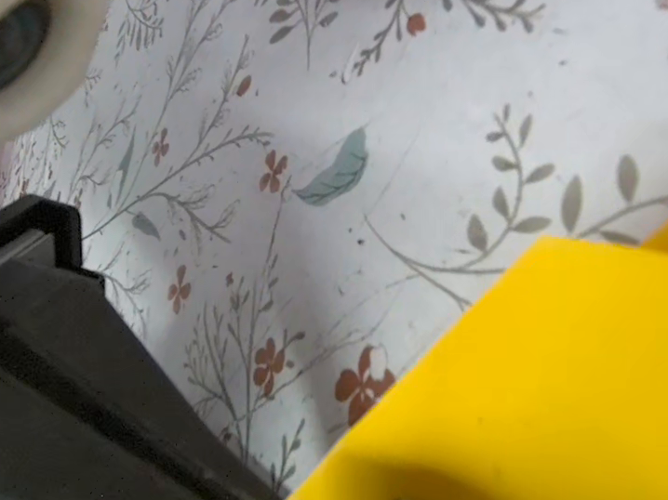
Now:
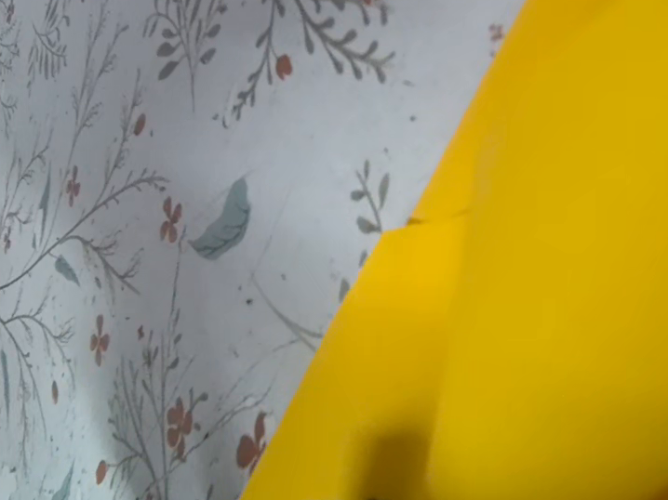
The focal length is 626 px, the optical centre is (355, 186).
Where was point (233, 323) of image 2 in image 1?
[339, 264]
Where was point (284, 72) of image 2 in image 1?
[416, 28]
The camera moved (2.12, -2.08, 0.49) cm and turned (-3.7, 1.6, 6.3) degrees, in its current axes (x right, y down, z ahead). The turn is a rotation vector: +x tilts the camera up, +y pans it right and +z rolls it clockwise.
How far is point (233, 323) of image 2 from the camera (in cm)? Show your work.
In image 1: (339, 264)
Lens distortion: small, but non-square pixels can throw off triangulation
Depth ≈ 14.1 cm
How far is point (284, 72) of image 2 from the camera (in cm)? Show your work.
In image 1: (416, 28)
Lens distortion: small, but non-square pixels can throw off triangulation
Depth ≈ 13.6 cm
